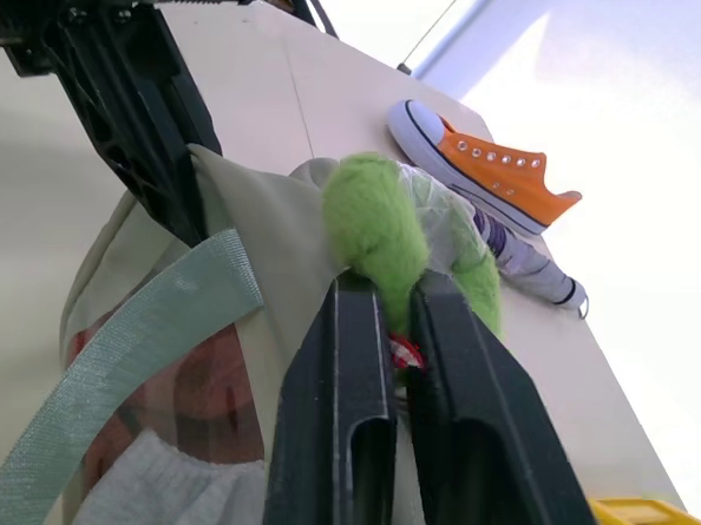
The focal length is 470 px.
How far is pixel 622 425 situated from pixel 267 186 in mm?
558

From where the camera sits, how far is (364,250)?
85 millimetres

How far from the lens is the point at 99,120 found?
0.14m

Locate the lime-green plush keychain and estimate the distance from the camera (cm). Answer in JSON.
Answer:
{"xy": [369, 224], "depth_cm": 8.6}

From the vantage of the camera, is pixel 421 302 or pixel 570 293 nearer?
pixel 421 302

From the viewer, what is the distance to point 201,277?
118 millimetres

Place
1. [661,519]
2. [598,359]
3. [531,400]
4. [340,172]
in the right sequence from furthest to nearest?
[598,359] → [661,519] → [340,172] → [531,400]

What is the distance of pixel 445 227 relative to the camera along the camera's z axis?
12.7cm

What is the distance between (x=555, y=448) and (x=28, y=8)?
163mm

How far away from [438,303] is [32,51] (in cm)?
14.2

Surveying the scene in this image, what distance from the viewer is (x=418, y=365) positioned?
0.07m

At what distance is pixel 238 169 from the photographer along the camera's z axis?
0.400ft

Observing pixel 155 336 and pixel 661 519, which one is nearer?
pixel 155 336

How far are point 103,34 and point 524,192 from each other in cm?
54.8

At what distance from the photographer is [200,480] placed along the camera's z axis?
139 millimetres

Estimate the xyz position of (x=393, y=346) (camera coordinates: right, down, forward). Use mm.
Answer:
(7, 14, 76)

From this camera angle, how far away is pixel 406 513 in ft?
0.24

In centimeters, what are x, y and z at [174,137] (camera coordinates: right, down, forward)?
(-5.2, -3.7, 13.4)
